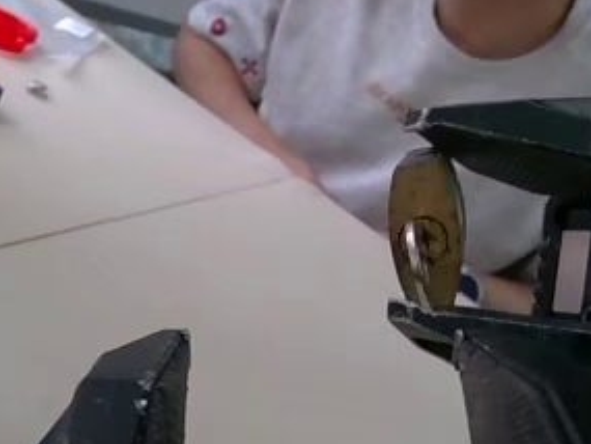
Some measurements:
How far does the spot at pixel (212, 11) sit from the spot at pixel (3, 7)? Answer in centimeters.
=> It comes to 32.7 cm.
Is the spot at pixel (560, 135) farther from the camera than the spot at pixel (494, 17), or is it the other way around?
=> The spot at pixel (494, 17) is more distant.
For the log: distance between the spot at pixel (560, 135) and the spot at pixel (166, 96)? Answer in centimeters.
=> Approximately 65.6 cm.
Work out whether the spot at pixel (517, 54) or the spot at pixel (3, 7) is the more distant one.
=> the spot at pixel (517, 54)
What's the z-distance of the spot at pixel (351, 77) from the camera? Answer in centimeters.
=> I'd say 88.3 cm.
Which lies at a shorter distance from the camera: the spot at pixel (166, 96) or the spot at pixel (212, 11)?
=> That's the spot at pixel (166, 96).
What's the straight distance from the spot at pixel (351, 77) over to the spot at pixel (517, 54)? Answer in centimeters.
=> About 16.8 cm.
